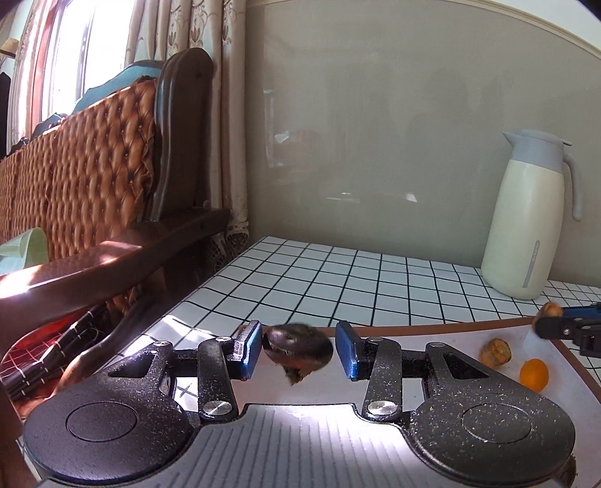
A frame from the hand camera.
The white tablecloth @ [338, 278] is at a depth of 42 centimeters.
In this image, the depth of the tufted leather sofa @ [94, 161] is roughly 45 centimeters.
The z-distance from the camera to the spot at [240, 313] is 33 centimeters.
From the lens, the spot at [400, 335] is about 24 centimeters away.
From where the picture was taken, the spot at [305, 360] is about 13 centimeters away.
